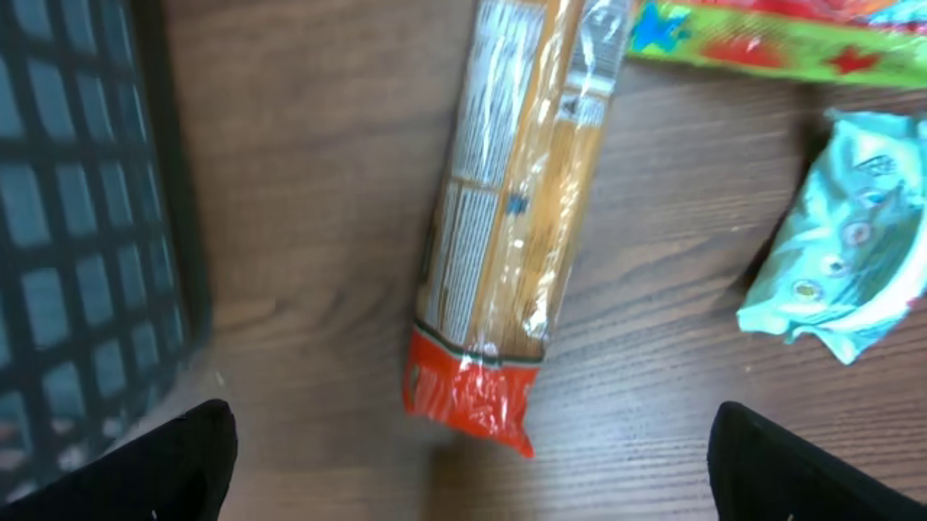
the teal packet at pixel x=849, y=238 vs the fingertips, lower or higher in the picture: Higher.
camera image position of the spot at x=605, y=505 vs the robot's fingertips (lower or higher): Lower.
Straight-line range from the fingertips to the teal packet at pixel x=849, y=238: 233 millimeters.
